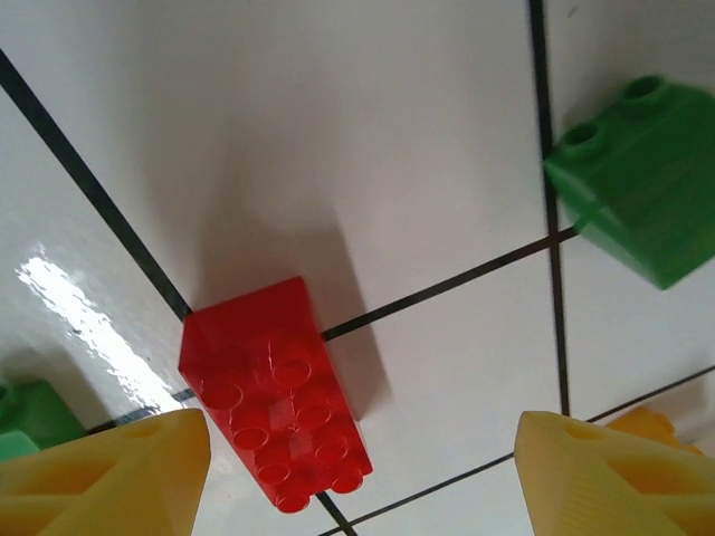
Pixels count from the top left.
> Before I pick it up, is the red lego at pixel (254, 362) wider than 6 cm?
No.
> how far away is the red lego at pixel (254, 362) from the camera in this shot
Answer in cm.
It's about 10.1 cm away.
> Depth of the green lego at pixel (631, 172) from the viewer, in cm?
Around 9.6 cm.
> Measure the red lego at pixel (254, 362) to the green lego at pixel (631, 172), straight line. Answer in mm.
~94 mm
